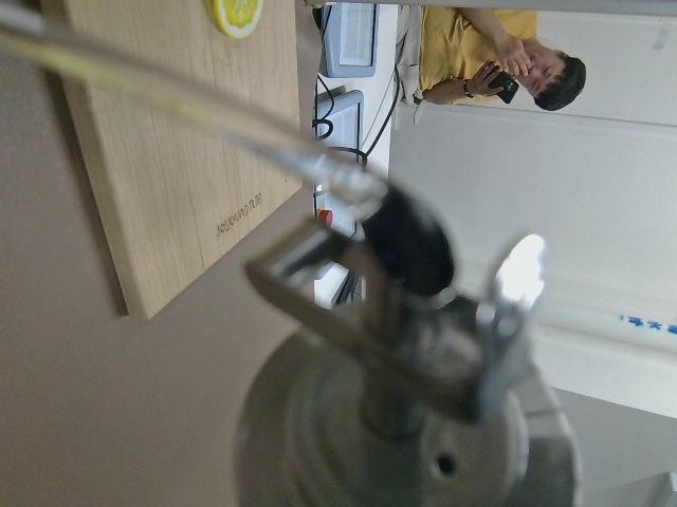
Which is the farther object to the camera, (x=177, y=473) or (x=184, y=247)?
(x=177, y=473)

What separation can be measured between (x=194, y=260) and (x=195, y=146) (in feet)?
0.271

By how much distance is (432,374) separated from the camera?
0.160 metres

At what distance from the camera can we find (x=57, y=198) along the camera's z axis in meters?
0.262

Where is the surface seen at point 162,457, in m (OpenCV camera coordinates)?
(-0.145, 0.168, 0.398)

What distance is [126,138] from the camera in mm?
277

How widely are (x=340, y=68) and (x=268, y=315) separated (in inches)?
17.03

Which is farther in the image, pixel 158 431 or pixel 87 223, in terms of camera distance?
pixel 158 431

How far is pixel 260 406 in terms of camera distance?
0.193 m

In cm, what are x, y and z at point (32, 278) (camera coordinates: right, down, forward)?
(-16.2, 1.4, 25.7)

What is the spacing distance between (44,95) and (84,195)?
58 millimetres

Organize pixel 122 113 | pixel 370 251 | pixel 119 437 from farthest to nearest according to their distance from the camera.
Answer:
pixel 119 437 > pixel 122 113 > pixel 370 251

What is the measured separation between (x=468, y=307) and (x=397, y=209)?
0.049m

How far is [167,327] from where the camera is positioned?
37.3cm

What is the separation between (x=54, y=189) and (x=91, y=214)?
29 millimetres

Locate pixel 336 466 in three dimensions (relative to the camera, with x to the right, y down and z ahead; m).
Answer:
(-0.001, 0.075, 0.170)

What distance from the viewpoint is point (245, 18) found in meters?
0.346

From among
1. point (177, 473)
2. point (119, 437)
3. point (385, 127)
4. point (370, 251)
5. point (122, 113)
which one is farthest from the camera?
point (385, 127)

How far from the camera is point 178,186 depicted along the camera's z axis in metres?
0.327

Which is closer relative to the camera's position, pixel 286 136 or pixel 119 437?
pixel 119 437

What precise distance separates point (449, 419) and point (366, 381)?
31 millimetres

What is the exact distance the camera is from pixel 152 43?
0.281 m

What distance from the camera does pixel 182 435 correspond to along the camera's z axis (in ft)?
1.380
